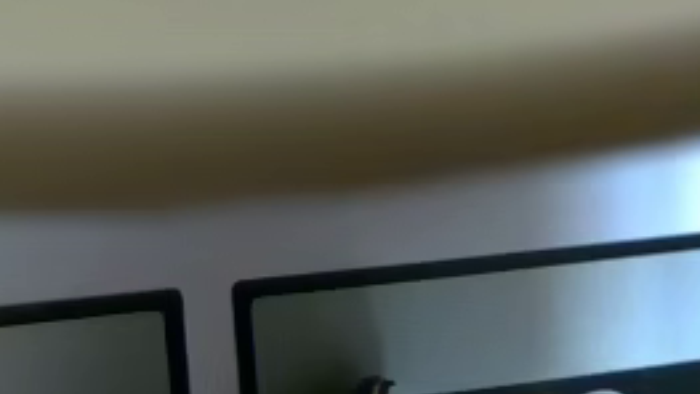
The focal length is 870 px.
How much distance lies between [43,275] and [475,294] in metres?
0.047

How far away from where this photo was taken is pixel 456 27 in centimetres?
10.1

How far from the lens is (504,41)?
0.103 meters

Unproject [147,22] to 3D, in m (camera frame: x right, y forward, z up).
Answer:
(-0.023, 0.095, 0.020)

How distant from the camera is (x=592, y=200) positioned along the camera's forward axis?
0.327 ft

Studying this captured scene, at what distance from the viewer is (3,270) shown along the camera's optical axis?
3.53 inches

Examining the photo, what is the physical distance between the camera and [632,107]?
0.106 meters

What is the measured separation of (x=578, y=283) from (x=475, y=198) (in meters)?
0.016

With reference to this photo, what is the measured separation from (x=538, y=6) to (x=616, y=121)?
0.66 inches

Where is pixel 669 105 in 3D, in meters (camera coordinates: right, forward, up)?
(0.040, 0.109, 0.012)

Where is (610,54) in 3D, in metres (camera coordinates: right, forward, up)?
(0.032, 0.107, 0.018)

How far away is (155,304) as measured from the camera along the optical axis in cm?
9.2

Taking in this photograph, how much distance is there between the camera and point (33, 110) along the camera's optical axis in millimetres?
93

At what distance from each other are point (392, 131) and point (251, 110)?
16 millimetres

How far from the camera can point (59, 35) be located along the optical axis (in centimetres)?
9.4

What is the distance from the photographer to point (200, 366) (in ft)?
0.308

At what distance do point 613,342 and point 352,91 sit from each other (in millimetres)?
42
